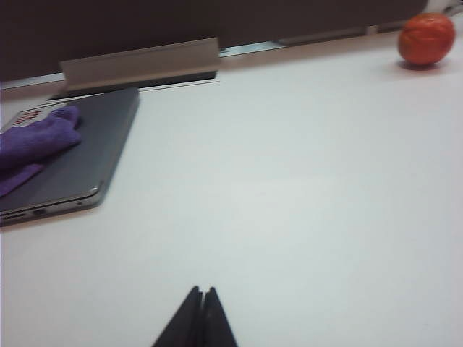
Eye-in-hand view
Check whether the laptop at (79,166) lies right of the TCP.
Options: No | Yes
No
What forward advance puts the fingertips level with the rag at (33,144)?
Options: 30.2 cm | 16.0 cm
30.2 cm
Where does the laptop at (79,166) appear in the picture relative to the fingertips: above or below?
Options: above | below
above
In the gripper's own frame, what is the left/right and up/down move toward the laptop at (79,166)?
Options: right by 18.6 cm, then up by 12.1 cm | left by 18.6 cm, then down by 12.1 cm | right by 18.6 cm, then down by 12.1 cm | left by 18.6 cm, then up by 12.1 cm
left by 18.6 cm, then down by 12.1 cm
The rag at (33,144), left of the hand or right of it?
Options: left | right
left
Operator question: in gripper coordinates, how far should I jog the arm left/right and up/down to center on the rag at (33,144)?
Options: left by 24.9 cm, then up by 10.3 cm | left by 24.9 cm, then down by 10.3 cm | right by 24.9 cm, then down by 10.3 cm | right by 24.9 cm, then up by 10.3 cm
left by 24.9 cm, then down by 10.3 cm
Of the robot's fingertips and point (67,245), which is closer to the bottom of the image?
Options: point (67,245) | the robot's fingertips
the robot's fingertips
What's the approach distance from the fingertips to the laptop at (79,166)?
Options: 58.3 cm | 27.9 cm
27.9 cm
